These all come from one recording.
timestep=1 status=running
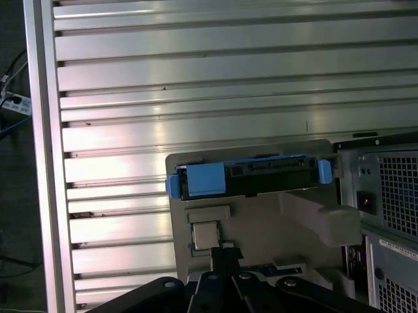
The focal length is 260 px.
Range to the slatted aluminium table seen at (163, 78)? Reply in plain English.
The depth is 34.0 cm.
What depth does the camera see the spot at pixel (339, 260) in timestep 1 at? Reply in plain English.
I'd estimate 33.7 cm.
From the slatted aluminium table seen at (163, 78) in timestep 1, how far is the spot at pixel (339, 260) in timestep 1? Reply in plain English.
It's about 33.3 cm.
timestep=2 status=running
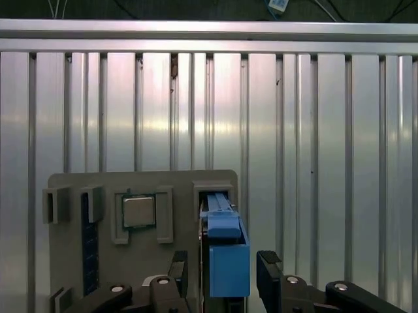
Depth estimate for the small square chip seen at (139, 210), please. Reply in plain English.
Looks like 27.3 cm.
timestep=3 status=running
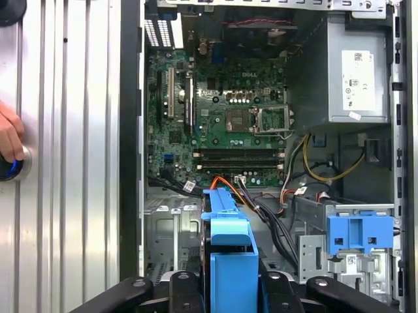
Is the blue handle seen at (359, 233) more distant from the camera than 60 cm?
No
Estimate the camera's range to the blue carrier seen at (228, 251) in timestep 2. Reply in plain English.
I'd say 13.2 cm.
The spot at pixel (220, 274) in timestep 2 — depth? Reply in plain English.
Depth: 13.1 cm.
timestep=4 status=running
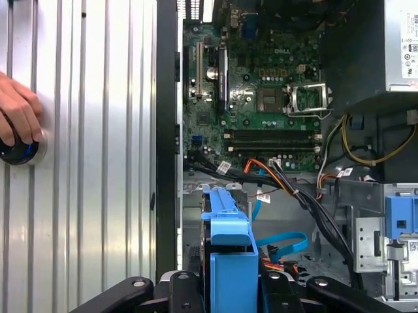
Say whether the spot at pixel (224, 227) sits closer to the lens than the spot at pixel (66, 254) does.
Yes
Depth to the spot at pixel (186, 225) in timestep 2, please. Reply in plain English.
28.2 cm, roughly.
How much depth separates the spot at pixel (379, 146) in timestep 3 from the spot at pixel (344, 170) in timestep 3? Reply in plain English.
Just about 13.0 cm.
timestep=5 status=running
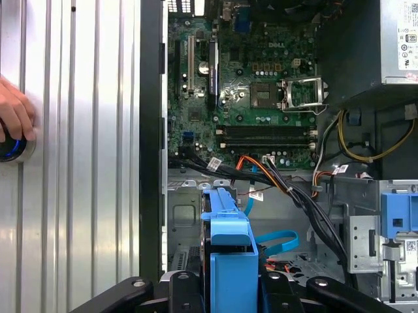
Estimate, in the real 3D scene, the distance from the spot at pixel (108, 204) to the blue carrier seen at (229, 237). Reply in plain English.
Looks like 35.5 cm.
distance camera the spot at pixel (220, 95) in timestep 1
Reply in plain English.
The spot at pixel (220, 95) in timestep 1 sits about 34.2 cm away.
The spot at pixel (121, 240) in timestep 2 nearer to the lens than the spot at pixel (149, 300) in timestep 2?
No
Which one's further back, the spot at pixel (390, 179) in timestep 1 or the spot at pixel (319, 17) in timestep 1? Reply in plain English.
My answer is the spot at pixel (319, 17) in timestep 1.
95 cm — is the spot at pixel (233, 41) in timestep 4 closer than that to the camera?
Yes
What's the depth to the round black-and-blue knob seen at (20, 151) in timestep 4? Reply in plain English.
About 39.0 cm.
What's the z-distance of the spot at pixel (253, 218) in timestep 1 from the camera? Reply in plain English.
33.4 cm, roughly.
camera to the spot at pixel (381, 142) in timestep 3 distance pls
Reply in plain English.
I'd estimate 33.2 cm.
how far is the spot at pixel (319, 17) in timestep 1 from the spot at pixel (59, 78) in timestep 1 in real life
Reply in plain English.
Roughly 35.4 cm in a straight line.
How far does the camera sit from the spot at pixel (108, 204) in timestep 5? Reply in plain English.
It's 42.3 cm away.
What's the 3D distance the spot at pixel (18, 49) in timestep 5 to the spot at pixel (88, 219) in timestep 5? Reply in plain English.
They're about 30.2 cm apart.
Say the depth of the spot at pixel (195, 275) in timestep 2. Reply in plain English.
Roughly 28.1 cm from the viewpoint.
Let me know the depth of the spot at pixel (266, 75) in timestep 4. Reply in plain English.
The camera is 42.9 cm from the spot at pixel (266, 75) in timestep 4.
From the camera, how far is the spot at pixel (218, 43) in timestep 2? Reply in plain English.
29.2 cm or so.
